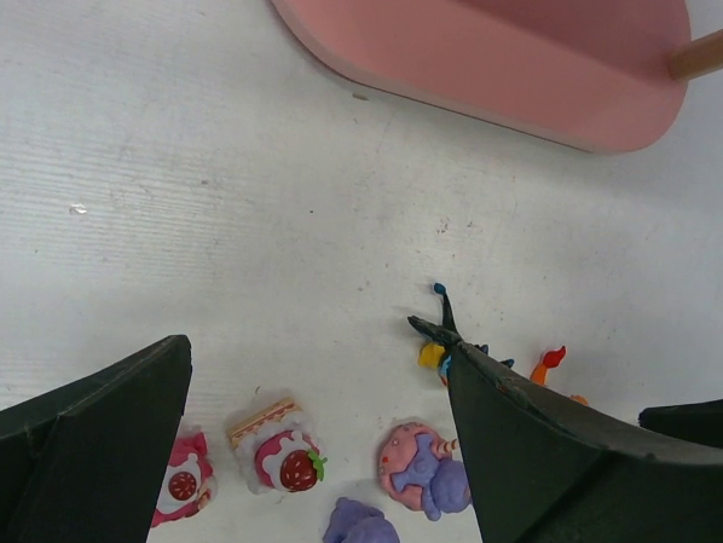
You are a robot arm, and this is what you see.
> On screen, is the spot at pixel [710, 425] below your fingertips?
Yes.
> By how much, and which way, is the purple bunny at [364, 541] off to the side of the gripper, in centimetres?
About 2.4 cm right.
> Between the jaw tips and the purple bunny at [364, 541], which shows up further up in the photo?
The jaw tips are further up in the photo.
